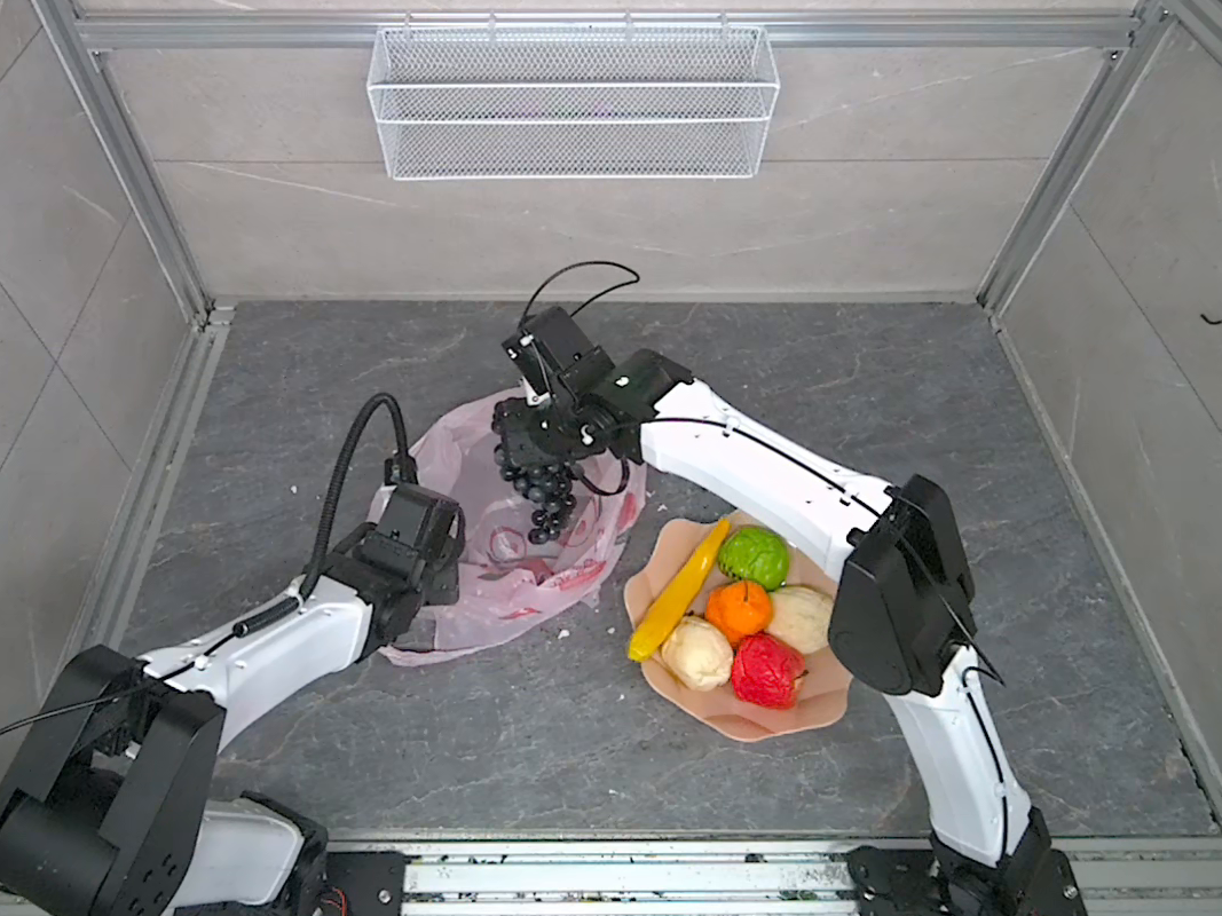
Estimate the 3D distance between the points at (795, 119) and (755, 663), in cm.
65.4
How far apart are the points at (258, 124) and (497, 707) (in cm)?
75.2
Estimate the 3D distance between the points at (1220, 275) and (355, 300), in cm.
105.6
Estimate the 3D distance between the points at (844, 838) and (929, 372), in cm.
62.0
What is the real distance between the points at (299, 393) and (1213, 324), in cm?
104.6
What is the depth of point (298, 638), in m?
0.55
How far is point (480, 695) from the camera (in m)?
0.87
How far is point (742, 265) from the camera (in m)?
1.22
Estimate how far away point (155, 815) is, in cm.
42.1
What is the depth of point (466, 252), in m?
1.21
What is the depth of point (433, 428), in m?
0.94
